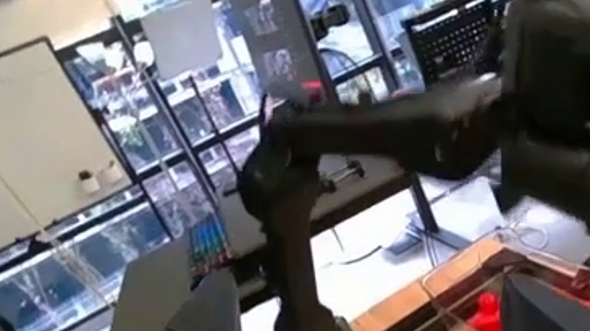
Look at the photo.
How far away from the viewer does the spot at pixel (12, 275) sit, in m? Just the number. 3.30
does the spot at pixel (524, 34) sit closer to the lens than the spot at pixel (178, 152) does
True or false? true
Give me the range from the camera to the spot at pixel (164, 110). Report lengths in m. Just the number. 3.46
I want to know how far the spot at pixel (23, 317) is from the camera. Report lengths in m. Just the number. 3.33
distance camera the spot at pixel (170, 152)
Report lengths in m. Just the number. 3.53
